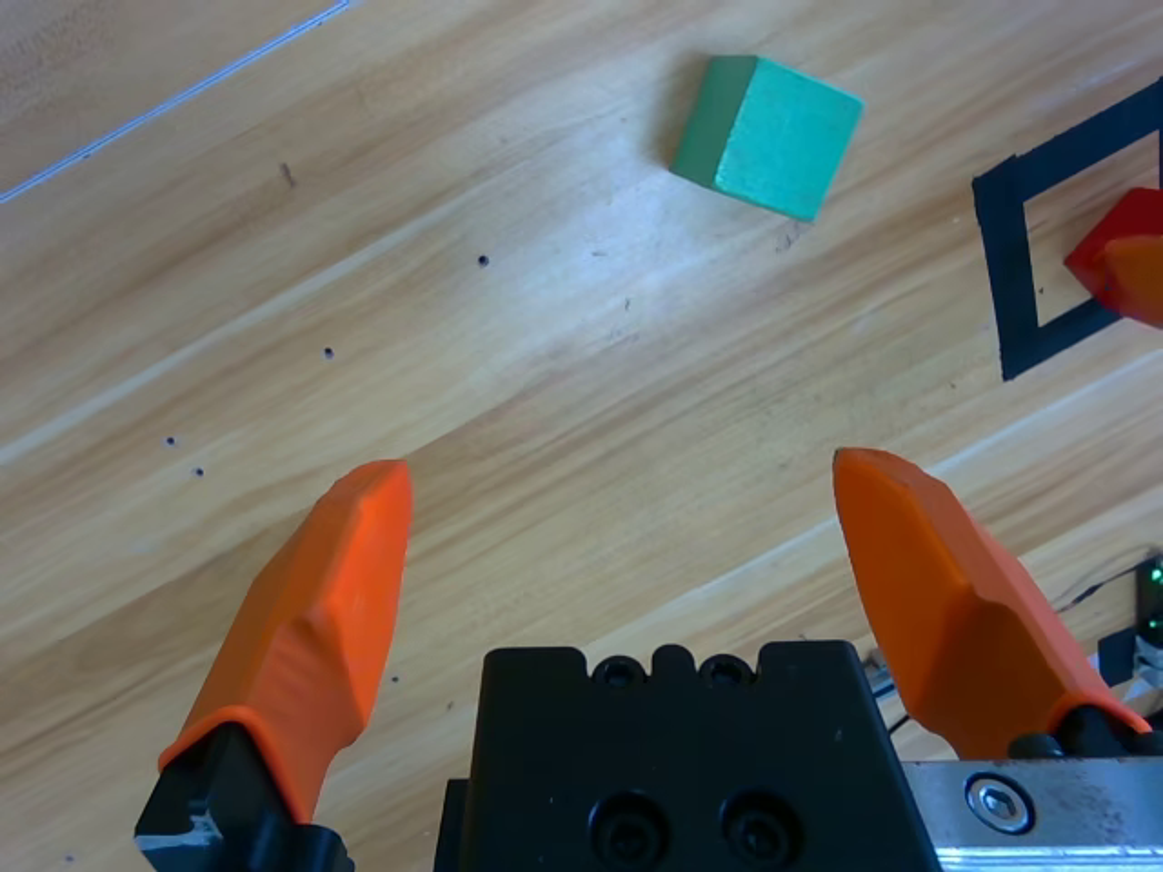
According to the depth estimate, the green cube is 22 centimetres from the camera.
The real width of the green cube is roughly 5 centimetres.
